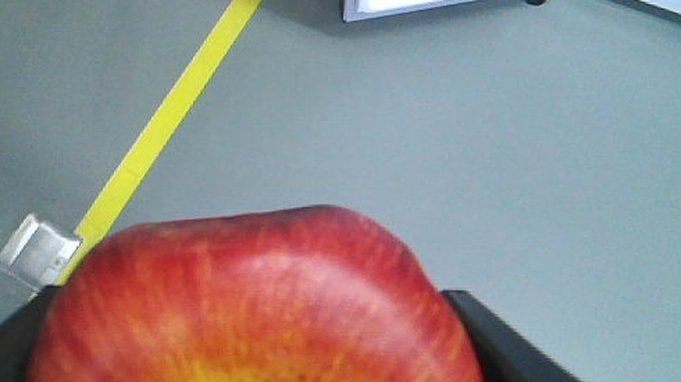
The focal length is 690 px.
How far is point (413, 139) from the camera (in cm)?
122.6
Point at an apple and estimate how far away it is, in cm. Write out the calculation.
Position in the image: (256, 367)
Edges: (29, 363), (477, 363)
Size in the image = 477 − 29 = 448 px
Actual size ≈ 6.3 cm
Depth = focal length × actual size / size in the image = 690 × 6.3 / 448 = 9.7 cm
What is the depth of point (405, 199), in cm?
117.8
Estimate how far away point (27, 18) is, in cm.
143.0
